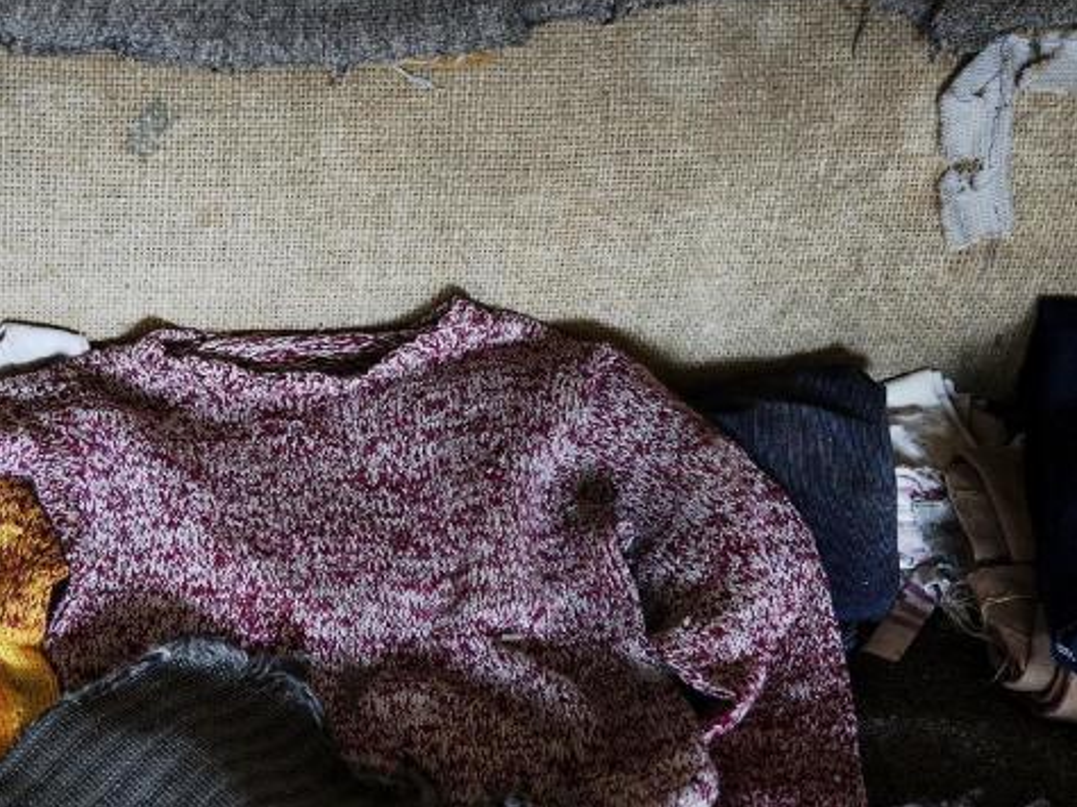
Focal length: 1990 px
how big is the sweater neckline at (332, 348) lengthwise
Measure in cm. 18.8
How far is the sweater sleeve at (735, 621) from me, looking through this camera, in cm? 112.0
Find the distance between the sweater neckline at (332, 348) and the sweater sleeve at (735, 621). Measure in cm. 29.4
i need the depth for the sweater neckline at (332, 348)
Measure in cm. 122.0
